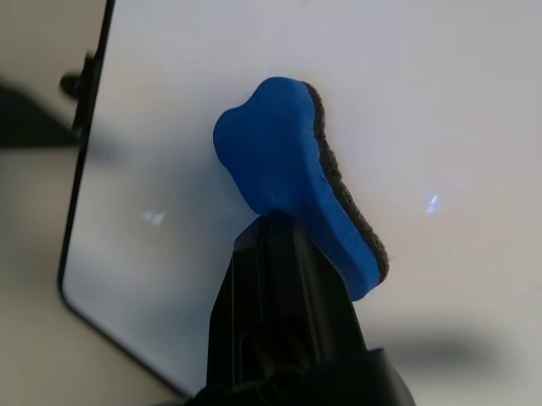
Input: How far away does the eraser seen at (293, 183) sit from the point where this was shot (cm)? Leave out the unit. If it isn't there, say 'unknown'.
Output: 12.7
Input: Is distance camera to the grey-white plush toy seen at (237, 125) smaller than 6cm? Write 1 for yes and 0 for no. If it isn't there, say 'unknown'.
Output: unknown
